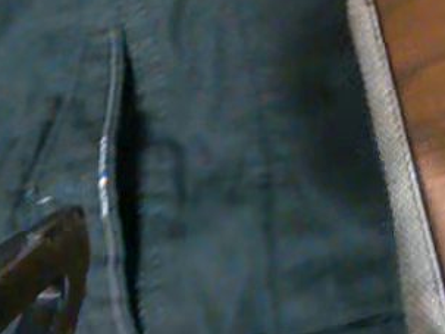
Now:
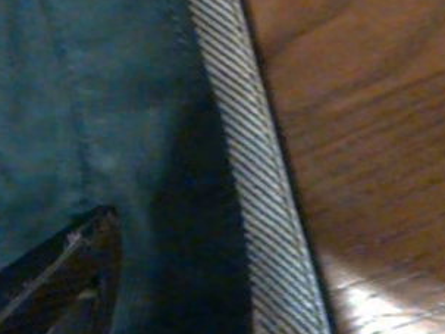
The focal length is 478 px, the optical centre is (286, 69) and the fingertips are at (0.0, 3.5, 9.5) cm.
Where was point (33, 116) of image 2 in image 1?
[227, 112]
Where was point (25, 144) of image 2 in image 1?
[221, 131]
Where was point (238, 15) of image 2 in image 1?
[381, 48]
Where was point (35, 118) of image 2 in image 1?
[229, 113]
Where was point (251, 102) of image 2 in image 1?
[390, 112]
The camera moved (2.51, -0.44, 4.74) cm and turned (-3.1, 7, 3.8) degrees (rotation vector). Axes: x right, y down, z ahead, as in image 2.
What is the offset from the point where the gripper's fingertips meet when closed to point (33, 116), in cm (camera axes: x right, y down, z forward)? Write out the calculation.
Match in image 1: (227, 112)
Lens distortion: small
With the camera's turn undone = (227, 112) rotated by (3.1, -7, -3.8) degrees = (169, 93)
Shift in x = 169 - 33 = 136 px
Pixels from centre = 169 - 286 = -117 px
Depth = (focal length × move right - pixels from centre × move ahead) / shift = (478 × 2.51 - (-117) × 4.74) / 136 = (1199.78 - (-554.58)) / 136 = 1754.36 / 136 = 12.9 cm
Right of the camera = (x - centre x) × depth / focal length = (33 - 286) × 12.9 / 478 = -6.8 cm
Down from the camera = (y - centre y) × depth / focal length = (116 - 69) × 12.9 / 478 = 1.3 cm
Offset = (right, down, depth) - fingertips = (-6.8, 1.3, 12.9) - (0.0, 3.5, 9.5) = (-6.8, -2.2, 3.4) cm
Between the fingers? no
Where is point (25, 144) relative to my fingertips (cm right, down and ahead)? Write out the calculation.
Match in image 1: (221, 131)
Lens distortion: small
With the camera's turn undone = (221, 131) rotated by (3.1, -7, -3.8) degrees = (164, 112)
Shift in x = 164 - 25 = 139 px
Pixels from centre = 164 - 286 = -122 px
Depth = (focal length × move right - pixels from centre × move ahead) / shift = (478 × 2.51 - (-122) × 4.74) / 139 = (1199.78 - (-578.28)) / 139 = 1778.06 / 139 = 12.8 cm
Right of the camera = (x - centre x) × depth / focal length = (25 - 286) × 12.8 / 478 = -7.0 cm
Down from the camera = (y - centre y) × depth / focal length = (144 - 69) × 12.8 / 478 = 2.0 cm
Offset = (right, down, depth) - fingertips = (-7.0, 2.0, 12.8) - (0.0, 3.5, 9.5) = (-7.0, -1.5, 3.3) cm
Between the fingers? no
